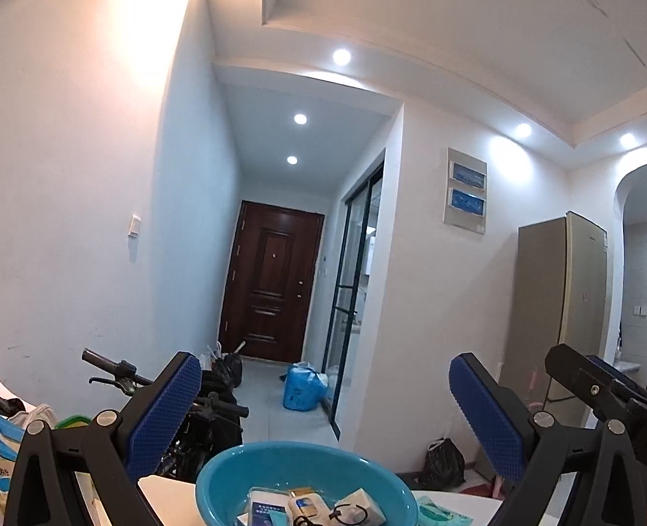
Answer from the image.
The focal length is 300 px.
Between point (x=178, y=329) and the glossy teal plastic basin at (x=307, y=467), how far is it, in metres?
1.88
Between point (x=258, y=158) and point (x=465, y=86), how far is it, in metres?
2.44
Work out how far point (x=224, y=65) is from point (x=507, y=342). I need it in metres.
2.55
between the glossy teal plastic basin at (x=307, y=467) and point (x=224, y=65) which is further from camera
point (x=224, y=65)
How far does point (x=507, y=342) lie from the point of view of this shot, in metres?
1.66
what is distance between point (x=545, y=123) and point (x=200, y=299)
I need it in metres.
3.27
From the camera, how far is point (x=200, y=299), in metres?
2.68
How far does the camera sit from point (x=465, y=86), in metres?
1.47
